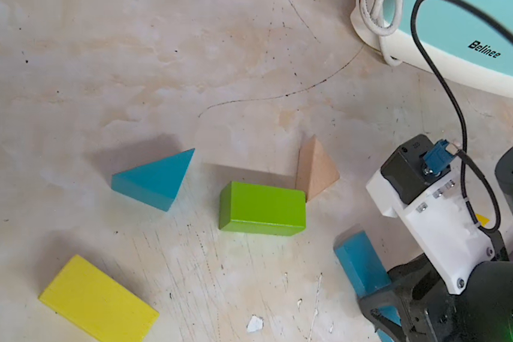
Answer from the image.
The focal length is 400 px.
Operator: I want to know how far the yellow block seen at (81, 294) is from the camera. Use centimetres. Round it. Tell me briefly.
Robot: The yellow block seen at (81, 294) sits 23 cm from the camera.
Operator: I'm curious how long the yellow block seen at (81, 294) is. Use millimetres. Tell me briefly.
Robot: The maximum extent of the yellow block seen at (81, 294) is roughly 59 mm.
